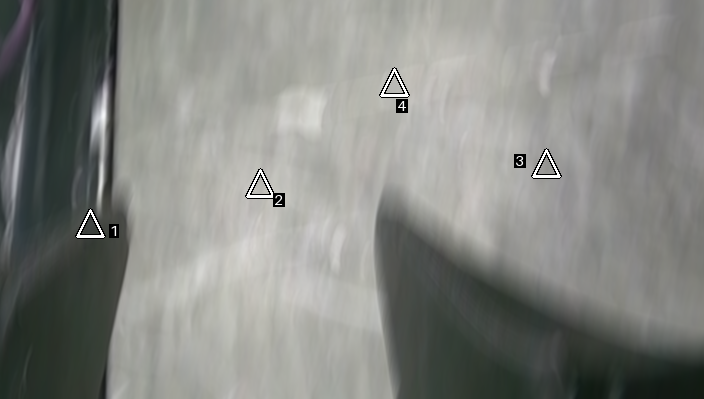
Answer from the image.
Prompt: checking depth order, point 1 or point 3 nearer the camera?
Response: point 1

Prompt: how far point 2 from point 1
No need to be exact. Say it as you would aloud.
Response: ten inches

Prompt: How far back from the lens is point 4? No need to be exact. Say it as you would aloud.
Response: fourteen inches

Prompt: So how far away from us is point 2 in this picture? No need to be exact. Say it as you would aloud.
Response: fourteen inches

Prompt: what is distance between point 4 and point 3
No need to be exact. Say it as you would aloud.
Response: four inches

